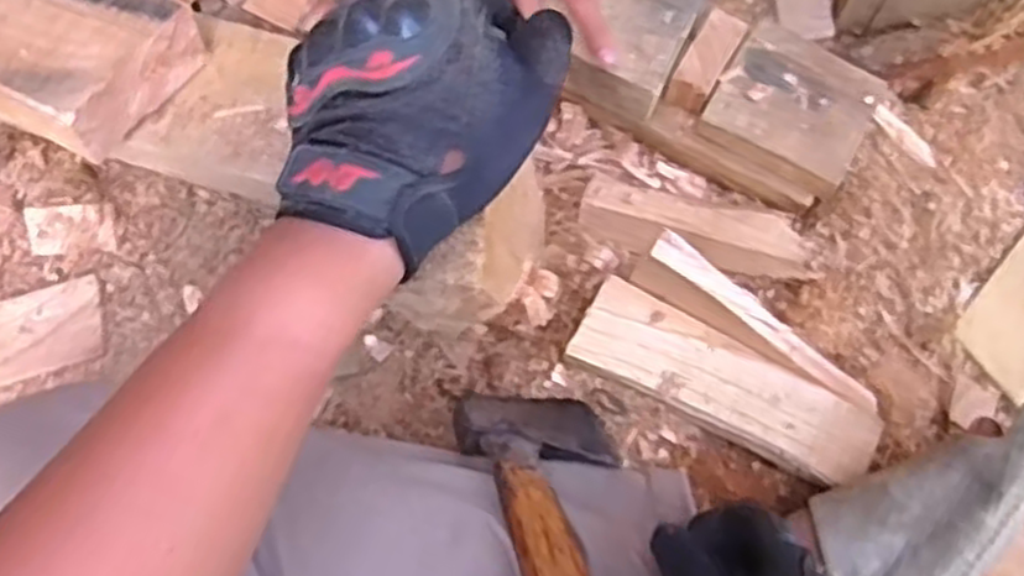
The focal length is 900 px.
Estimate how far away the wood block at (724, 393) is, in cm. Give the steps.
Endpoints: (585, 312), (869, 465)
Actual size ~ 22.6 cm
Apparent size = sqrt((869 - 585)**2 + (465 - 312)**2) = 323 px
Distance = focal length * actual size / apparent size = 900 * 22.6 / 323 = 63.0 cm
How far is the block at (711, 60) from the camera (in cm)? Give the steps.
Endpoints: (732, 15), (677, 107)
Actual size ~ 7.5 cm
Apparent size = sqrt((732 - 677)**2 + (107 - 15)**2) = 107 px
Distance = focal length * actual size / apparent size = 900 * 7.5 / 107 = 63.1 cm
